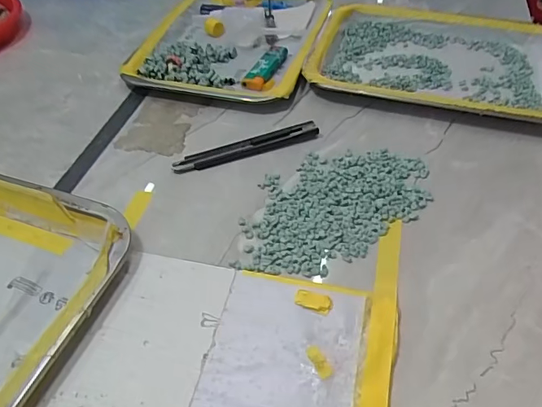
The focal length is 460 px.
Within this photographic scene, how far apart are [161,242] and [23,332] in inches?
4.23

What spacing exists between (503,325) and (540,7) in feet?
5.656

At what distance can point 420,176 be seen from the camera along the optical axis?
1.276ft

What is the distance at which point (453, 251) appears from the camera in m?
0.338

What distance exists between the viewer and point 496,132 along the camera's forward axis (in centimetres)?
43.1

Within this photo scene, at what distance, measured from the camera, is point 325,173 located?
1.292 feet

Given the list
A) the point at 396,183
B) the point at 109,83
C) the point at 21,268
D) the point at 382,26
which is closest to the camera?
the point at 21,268

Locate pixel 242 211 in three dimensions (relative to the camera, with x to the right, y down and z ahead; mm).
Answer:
(-23, 6, 370)

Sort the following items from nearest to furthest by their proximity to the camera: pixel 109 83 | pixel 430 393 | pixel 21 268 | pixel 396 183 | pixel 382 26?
pixel 430 393 < pixel 21 268 < pixel 396 183 < pixel 109 83 < pixel 382 26

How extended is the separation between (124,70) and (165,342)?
13.15 inches

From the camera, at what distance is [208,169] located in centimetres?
40.7

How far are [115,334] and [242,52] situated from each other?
38.5 cm

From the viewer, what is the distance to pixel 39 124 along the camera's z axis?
0.471 metres

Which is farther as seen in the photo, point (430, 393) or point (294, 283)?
point (294, 283)

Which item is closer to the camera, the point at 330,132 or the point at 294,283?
the point at 294,283

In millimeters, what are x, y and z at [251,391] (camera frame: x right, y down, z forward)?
(-11, 108, 263)

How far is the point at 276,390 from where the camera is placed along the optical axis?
0.864 ft

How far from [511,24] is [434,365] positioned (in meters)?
0.457

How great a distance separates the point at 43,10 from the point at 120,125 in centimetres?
32.7

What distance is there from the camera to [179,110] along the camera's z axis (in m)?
0.474

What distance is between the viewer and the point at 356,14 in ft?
1.956

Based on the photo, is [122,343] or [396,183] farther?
[396,183]

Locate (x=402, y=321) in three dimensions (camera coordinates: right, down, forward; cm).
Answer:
(8.4, 7.6, 29.4)
